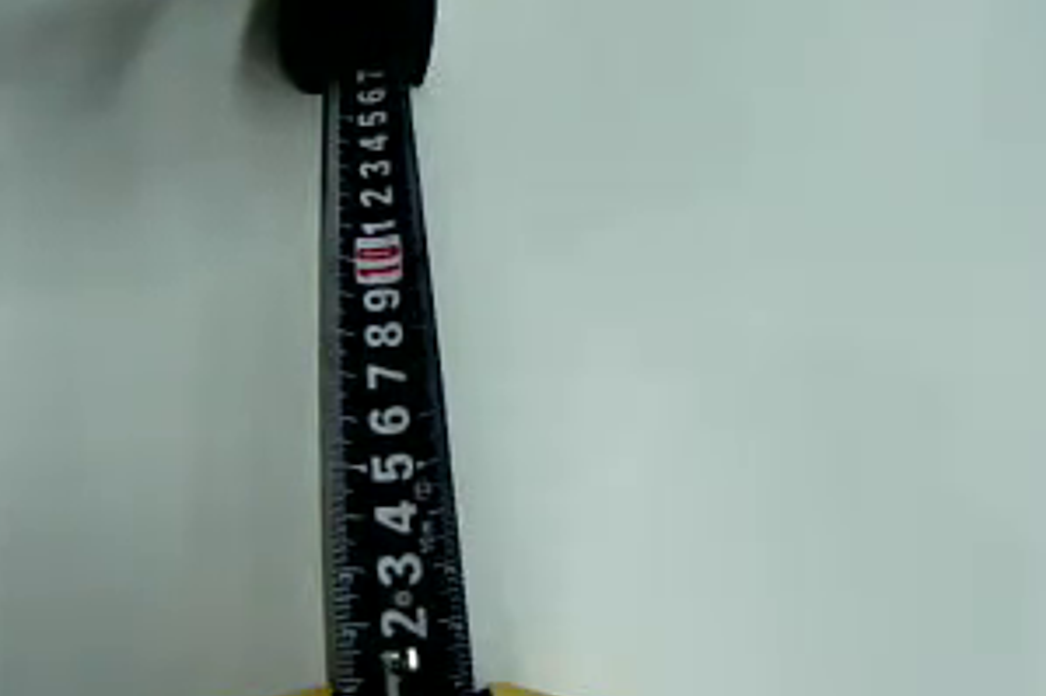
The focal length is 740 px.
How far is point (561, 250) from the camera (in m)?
0.180
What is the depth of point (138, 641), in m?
0.132
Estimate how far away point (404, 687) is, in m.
0.110
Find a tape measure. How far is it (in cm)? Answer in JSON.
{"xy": [400, 666], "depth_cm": 11.2}
